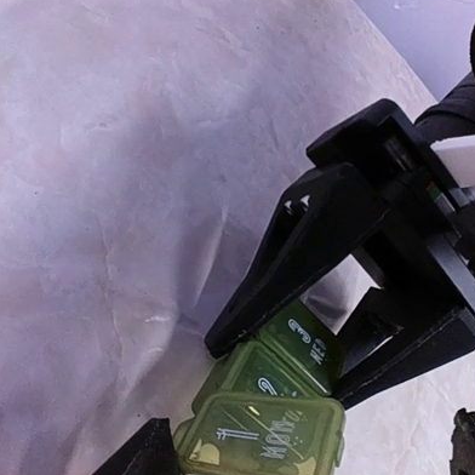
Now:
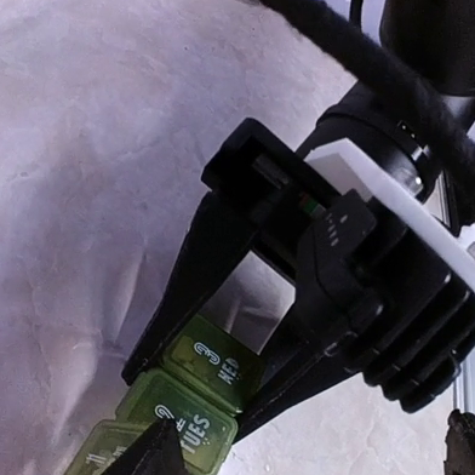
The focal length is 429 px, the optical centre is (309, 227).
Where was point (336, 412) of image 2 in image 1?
[386, 409]
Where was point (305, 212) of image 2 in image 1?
[431, 198]
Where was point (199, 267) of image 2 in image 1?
[316, 243]
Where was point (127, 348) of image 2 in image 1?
[204, 324]
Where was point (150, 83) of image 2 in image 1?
[227, 55]
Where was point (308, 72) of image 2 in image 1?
[363, 71]
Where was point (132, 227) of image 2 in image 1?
[211, 197]
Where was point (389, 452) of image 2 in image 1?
[427, 453]
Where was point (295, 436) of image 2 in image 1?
[351, 430]
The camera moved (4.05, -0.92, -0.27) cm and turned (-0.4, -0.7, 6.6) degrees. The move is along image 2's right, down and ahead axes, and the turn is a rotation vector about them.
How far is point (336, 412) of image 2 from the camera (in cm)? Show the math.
Match in image 1: (386, 409)
Lens distortion: too large to triangulate
Estimated depth ≈ 21.6 cm
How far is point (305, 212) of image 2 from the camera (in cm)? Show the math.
Match in image 1: (431, 198)
Lens distortion: small
Without the rotation = (431, 198) rotated by (0.4, 0.7, -6.6) degrees = (432, 181)
Shift in x = 432 - 305 = 127 px
Pixels from centre = 432 - 309 = 123 px
Depth = (focal length × move right - pixels from centre × move ahead) / shift = (429 × 4.05 - 123 × (-0.27)) / 127 = (1737.45 - (-33.21)) / 127 = 1770.66 / 127 = 13.9 cm
